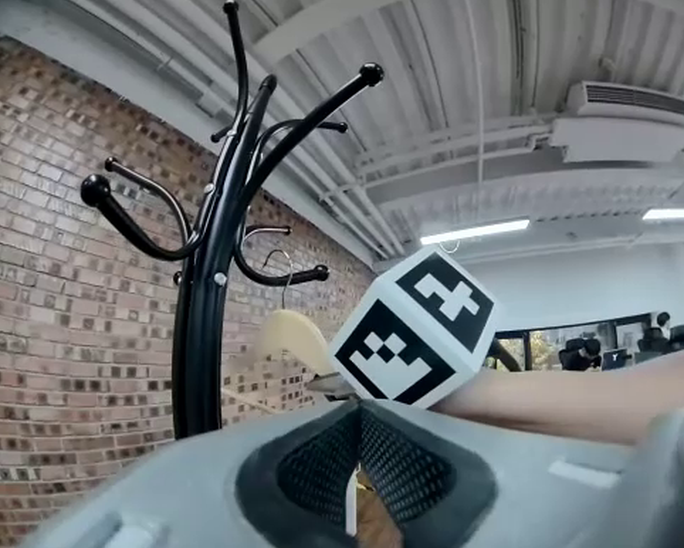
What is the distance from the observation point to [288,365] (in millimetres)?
1509

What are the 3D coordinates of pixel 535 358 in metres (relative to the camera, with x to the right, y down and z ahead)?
(3.106, 1.297, 2.490)

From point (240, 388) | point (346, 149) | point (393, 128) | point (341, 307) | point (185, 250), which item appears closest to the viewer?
point (185, 250)

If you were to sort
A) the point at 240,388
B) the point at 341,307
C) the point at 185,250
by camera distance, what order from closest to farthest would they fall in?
the point at 185,250 < the point at 240,388 < the point at 341,307

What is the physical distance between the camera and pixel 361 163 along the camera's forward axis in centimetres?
193.8

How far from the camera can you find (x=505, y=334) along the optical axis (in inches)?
111.81

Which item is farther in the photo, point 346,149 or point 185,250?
point 346,149

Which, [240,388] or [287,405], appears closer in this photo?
[240,388]

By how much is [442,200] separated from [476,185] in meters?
0.798

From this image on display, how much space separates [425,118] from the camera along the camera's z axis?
1.523m

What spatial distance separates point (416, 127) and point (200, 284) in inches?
81.03

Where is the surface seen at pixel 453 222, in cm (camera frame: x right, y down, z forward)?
(165.9, -81.4, 296.9)

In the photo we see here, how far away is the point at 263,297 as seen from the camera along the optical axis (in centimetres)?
143.6

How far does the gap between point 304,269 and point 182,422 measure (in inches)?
68.94

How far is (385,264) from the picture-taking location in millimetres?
3345

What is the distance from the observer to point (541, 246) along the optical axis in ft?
7.528

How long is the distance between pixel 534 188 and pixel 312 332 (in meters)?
3.224

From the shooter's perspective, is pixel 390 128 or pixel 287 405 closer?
pixel 287 405

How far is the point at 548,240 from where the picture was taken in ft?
7.531

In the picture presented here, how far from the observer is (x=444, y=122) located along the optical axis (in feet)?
4.995

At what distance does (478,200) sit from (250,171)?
2900 millimetres

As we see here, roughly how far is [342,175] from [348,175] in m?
0.045

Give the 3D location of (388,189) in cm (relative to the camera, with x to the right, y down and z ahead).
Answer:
(47.7, -90.7, 219.7)
